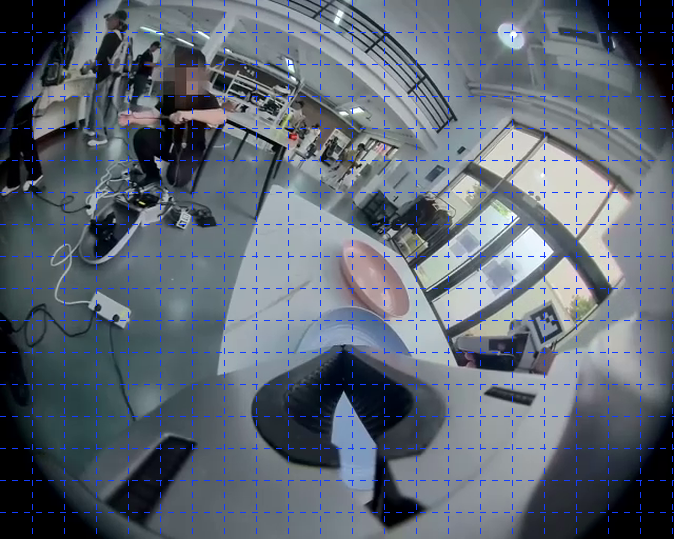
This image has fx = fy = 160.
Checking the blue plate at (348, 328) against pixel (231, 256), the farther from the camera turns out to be pixel (231, 256).
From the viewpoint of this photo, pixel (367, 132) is 4.83 meters away.
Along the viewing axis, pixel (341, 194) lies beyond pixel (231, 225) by 3.09 meters.
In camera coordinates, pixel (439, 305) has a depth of 2.61 meters.
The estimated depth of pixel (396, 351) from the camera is 0.27 meters.
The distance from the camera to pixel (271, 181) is 2.12 meters.
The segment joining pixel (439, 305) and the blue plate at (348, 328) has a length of 3.05 meters.
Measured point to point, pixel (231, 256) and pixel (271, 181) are 1.65 meters apart.
